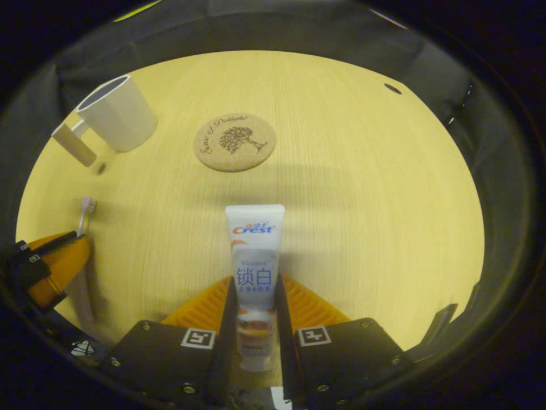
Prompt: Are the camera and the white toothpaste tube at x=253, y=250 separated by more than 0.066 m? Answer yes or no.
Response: yes

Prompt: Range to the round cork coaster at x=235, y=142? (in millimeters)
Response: Estimated at 193 mm.

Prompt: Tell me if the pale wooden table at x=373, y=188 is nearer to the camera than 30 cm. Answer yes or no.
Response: yes

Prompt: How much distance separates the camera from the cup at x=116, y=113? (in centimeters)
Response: 12.1 cm from the camera.

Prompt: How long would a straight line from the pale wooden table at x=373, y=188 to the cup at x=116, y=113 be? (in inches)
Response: About 12.2 in.

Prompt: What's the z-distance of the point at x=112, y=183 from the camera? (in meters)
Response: The point at x=112, y=183 sits about 0.166 m away.

